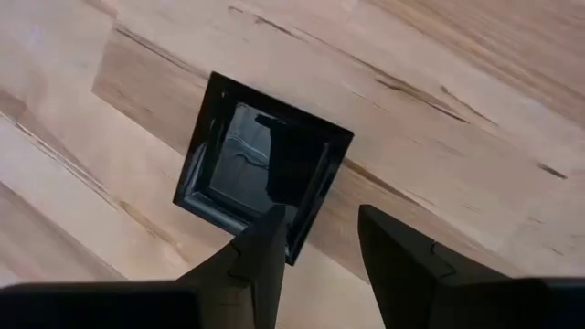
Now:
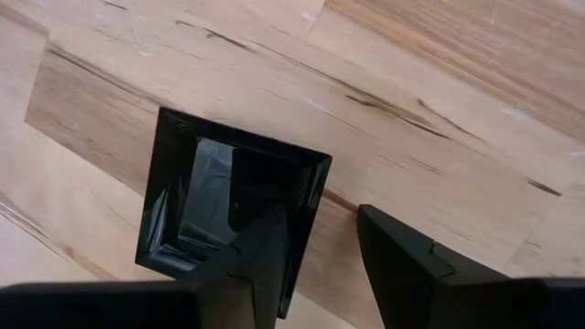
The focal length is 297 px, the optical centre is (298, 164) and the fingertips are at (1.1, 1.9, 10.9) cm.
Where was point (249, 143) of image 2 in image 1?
[283, 112]
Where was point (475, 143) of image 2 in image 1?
[490, 128]
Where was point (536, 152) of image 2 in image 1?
[546, 138]
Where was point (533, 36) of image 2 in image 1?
[553, 32]
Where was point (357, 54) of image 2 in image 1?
[388, 42]
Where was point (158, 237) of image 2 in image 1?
[193, 184]
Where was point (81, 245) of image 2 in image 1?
[135, 201]
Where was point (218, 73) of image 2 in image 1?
[263, 54]
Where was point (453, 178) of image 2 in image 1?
[467, 158]
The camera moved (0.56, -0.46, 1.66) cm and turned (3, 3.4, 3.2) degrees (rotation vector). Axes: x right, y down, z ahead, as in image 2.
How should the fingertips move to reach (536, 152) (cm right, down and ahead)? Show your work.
Match in image 1: (546, 138)
Lens distortion: small
Without the rotation = (546, 138) rotated by (-3, -3.4, -3.2) degrees = (515, 142)
Disparity in x = 515 - 536 = -21 px
Pixels from centre = 515 - 298 = 217 px
Depth = (focal length * move right - pixels from centre * move ahead) / disparity = (297 * 0.56 - 217 * 1.66) / (-21) = (166.32 - 360.22) / (-21) = -193.9 / (-21) = 9.2 cm
Right of the camera = (x - centre x) * depth / focal length = (536 - 298) * 9.2 / 297 = 7.4 cm
Down from the camera = (y - centre y) * depth / focal length = (152 - 164) * 9.2 / 297 = -0.4 cm
From the fingertips = (right, down, depth) - fingertips = (7.4, -0.4, 9.2) - (1.1, 1.9, 10.9) = (6.3, -2.3, -1.7) cm
Between the fingers? no
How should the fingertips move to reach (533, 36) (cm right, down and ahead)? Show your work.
Match in image 1: (553, 32)
Lens distortion: small
Without the rotation = (553, 32) rotated by (-3, -3.4, -3.2) degrees = (512, 43)
Disparity in x = 512 - 533 = -21 px
Pixels from centre = 512 - 298 = 214 px
Depth = (focal length * move right - pixels from centre * move ahead) / disparity = (297 * 0.56 - 214 * 1.66) / (-21) = (166.32 - 355.24) / (-21) = -188.92 / (-21) = 9.0 cm
Right of the camera = (x - centre x) * depth / focal length = (533 - 298) * 9.0 / 297 = 7.1 cm
Down from the camera = (y - centre y) * depth / focal length = (36 - 164) * 9.0 / 297 = -3.9 cm
From the fingertips = (right, down, depth) - fingertips = (7.1, -3.9, 9.0) - (1.1, 1.9, 10.9) = (6.0, -5.8, -1.9) cm
Between the fingers? no
